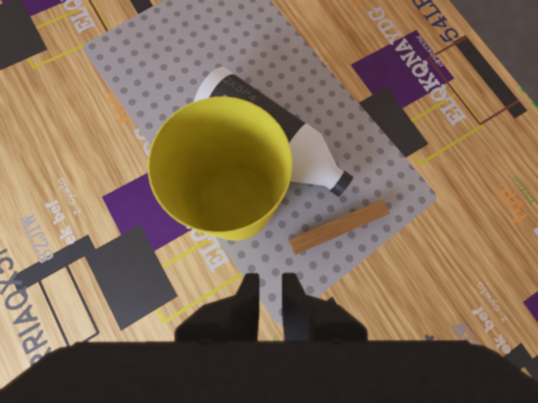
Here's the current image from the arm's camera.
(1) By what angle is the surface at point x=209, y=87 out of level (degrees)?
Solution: 15°
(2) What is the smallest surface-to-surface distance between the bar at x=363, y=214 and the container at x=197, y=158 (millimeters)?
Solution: 33 millimetres
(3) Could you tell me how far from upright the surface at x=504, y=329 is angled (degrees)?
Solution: 90°
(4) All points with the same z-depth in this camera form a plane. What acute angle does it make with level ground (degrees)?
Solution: 12°
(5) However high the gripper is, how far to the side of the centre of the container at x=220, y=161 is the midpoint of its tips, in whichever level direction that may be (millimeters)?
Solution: 91 millimetres
